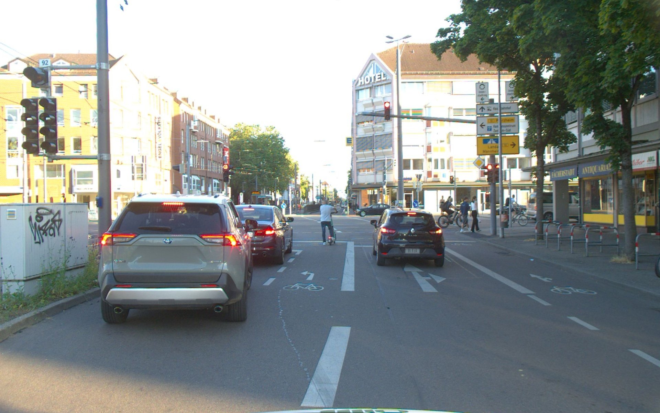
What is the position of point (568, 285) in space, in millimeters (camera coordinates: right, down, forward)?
(4651, 1556, 11073)

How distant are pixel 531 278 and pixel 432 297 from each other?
367 centimetres

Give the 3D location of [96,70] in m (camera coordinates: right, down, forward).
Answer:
(-4.99, -2.64, 11.61)

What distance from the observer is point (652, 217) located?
21.5 meters

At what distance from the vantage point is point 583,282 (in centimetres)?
1145

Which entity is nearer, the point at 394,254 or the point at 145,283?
the point at 145,283

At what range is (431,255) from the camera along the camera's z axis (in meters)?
13.8

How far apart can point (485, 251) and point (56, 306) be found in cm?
1375

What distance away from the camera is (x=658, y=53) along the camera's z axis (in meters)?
9.91

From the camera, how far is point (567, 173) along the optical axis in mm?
25270

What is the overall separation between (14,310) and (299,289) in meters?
4.68

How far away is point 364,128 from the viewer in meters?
72.1

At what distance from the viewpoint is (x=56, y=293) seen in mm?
8805

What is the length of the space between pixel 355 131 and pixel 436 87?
38.8ft

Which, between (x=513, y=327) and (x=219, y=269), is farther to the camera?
(x=513, y=327)

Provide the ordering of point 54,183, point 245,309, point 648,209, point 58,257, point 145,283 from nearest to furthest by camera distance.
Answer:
point 145,283
point 245,309
point 58,257
point 648,209
point 54,183

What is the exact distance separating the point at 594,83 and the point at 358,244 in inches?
391

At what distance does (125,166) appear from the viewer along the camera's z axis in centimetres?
7006

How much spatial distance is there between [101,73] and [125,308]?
21.4 ft

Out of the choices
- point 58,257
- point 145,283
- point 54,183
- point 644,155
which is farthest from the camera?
point 54,183

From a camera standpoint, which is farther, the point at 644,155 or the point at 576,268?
the point at 644,155

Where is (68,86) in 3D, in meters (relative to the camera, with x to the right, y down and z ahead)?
(-32.92, -13.64, 68.42)

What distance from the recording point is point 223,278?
6.71m
